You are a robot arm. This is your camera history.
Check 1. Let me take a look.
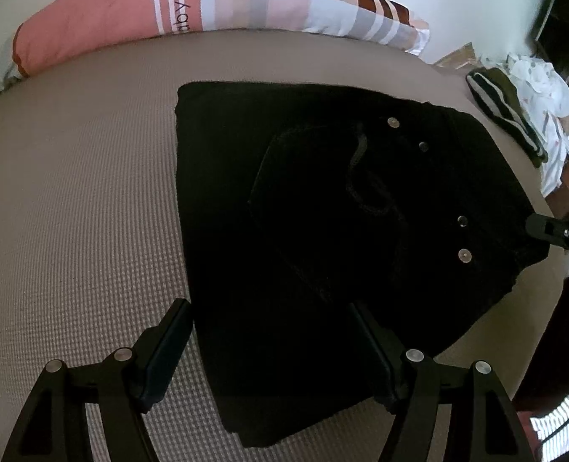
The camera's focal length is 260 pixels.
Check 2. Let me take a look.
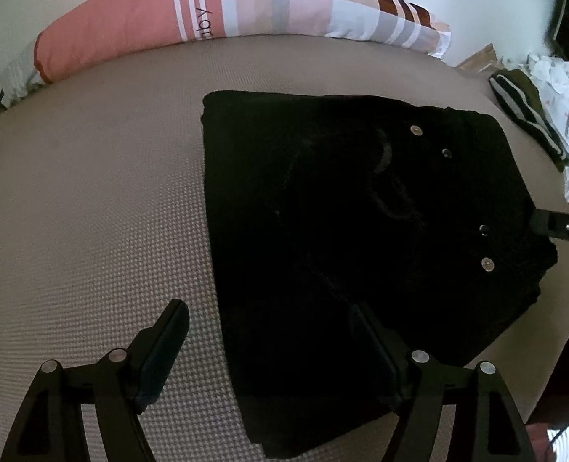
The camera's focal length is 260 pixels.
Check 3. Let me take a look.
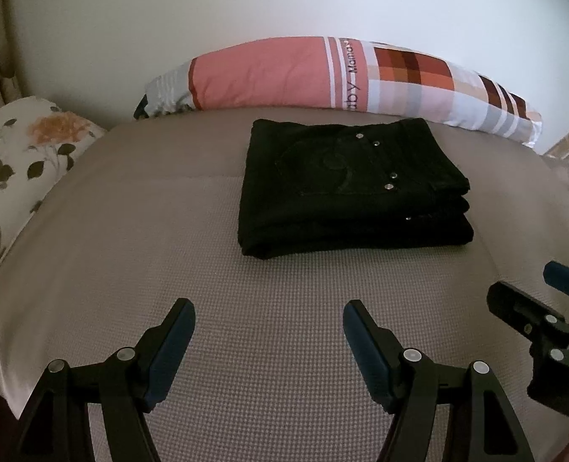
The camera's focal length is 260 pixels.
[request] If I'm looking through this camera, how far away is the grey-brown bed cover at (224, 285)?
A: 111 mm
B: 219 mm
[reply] B
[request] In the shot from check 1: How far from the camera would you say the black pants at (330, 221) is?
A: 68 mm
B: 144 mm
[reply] B
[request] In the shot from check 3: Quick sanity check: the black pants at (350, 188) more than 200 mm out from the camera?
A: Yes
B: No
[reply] A
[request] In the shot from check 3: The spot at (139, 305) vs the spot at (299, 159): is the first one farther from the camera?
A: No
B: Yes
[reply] A
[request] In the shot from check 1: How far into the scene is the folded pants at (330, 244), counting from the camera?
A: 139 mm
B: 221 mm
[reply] A
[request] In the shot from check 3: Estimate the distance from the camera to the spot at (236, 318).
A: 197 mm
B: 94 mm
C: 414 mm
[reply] A
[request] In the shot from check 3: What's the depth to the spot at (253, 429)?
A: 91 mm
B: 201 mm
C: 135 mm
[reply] C
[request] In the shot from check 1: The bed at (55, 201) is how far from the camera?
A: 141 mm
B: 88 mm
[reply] A
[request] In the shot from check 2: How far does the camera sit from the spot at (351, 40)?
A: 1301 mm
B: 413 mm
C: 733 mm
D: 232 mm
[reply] B
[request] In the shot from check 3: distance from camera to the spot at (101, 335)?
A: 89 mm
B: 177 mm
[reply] B
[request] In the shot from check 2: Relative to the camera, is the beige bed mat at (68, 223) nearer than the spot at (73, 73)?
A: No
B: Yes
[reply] B
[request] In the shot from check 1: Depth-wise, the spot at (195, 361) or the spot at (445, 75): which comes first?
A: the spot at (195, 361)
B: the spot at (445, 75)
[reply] A
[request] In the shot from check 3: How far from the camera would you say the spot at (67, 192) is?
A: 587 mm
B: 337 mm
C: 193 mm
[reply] B
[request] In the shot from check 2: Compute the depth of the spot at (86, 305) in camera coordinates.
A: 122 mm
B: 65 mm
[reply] A
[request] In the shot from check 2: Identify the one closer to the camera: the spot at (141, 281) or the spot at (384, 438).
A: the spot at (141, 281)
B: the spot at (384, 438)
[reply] B
